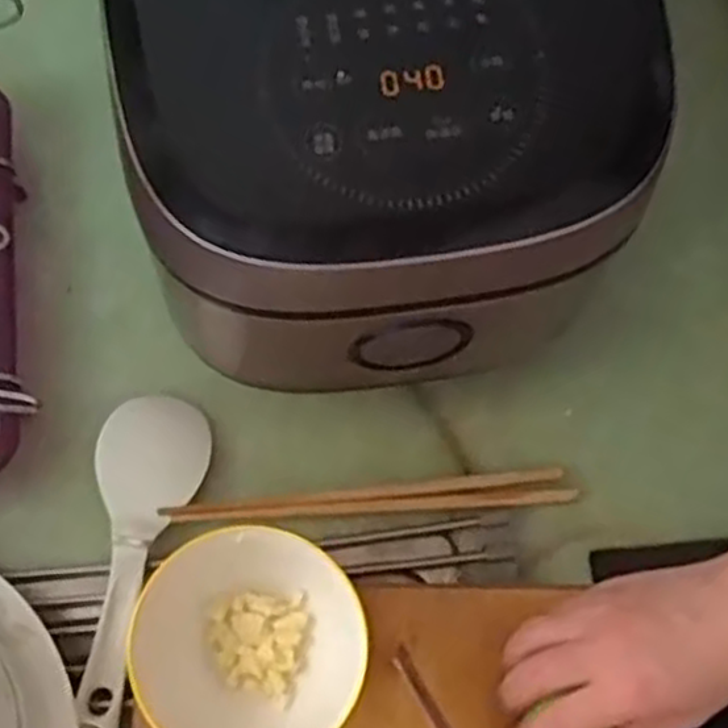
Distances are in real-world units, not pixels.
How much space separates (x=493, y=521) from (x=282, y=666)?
0.155m

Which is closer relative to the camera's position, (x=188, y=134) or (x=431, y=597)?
(x=188, y=134)

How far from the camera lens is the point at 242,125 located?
0.402 m

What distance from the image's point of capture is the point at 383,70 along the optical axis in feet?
1.362

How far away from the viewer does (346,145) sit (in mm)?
400

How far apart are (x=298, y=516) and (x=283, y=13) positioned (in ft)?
0.912

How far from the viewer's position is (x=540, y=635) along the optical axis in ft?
1.574

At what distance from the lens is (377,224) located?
40.3 centimetres

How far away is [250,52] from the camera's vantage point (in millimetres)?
404

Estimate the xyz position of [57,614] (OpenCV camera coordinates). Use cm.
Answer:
(-17.8, 14.6, 53.3)

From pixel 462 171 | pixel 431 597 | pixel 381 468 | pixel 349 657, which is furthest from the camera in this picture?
pixel 381 468

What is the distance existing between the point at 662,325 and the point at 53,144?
0.441 meters

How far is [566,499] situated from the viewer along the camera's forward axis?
567 millimetres

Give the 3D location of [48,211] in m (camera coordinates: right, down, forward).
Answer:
(-0.229, -0.111, 0.670)

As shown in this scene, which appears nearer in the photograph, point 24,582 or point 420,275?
point 420,275

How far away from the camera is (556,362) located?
0.616 meters

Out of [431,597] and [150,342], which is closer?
[431,597]

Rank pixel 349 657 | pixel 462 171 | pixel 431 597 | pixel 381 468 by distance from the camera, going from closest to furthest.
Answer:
1. pixel 462 171
2. pixel 349 657
3. pixel 431 597
4. pixel 381 468

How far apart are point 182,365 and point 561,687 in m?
0.288

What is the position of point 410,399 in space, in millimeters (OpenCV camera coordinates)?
(28, 22, 591)

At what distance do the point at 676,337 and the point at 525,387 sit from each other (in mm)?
109

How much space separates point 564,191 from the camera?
0.410 metres

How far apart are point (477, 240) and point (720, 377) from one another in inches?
11.36
